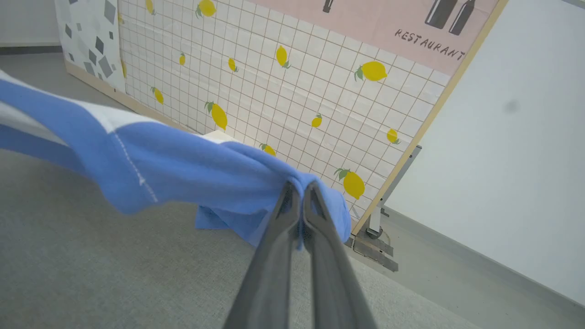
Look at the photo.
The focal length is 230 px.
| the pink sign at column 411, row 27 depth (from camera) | 552 millimetres. |
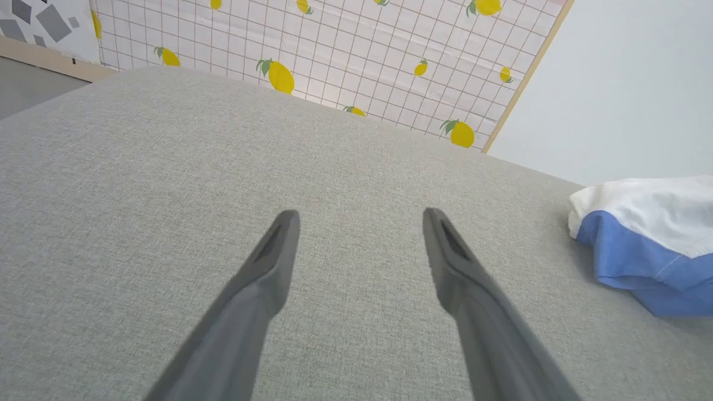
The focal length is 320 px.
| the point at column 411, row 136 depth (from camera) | 472 millimetres. |
